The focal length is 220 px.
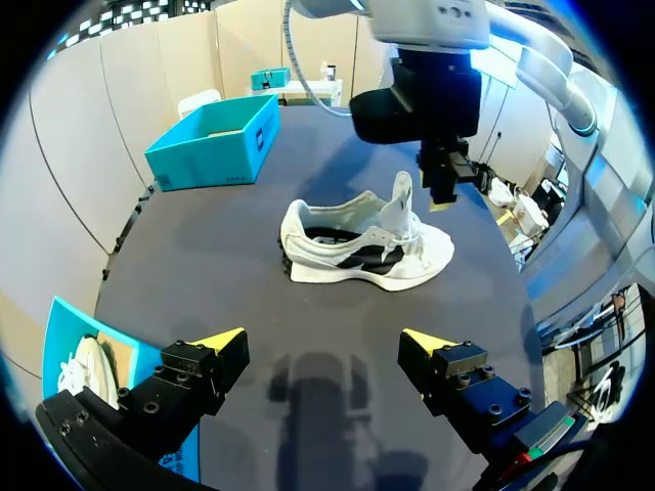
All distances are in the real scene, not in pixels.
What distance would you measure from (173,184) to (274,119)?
38.0cm

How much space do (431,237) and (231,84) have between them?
2.896 metres

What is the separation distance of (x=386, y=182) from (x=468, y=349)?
49.9 centimetres

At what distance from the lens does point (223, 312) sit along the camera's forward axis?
0.302m

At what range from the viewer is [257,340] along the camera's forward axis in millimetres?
281

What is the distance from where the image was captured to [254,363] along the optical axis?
0.854 feet

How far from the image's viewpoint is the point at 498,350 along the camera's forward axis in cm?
26.2

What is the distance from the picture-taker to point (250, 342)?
27.8cm

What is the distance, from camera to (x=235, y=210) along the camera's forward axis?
16.99 inches

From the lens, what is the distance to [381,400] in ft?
0.771

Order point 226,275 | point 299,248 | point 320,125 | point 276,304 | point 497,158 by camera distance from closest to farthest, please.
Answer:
1. point 299,248
2. point 276,304
3. point 226,275
4. point 320,125
5. point 497,158

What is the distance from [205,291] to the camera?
32.0cm

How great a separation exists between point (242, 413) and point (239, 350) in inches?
8.51

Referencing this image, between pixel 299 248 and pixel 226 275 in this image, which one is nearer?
pixel 299 248

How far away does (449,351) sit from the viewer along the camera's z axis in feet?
0.216

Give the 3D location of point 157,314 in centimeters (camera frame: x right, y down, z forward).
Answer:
(-29.6, 11.2, 28.3)

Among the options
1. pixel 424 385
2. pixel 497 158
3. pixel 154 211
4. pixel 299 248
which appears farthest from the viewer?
pixel 497 158

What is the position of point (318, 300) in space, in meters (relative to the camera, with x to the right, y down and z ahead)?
(-0.010, 0.075, 0.323)

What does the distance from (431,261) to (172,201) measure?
0.600m

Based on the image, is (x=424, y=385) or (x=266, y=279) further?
(x=266, y=279)

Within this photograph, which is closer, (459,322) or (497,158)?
(459,322)

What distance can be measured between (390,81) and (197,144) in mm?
2069

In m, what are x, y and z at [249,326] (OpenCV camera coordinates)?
(-0.112, 0.112, 0.292)
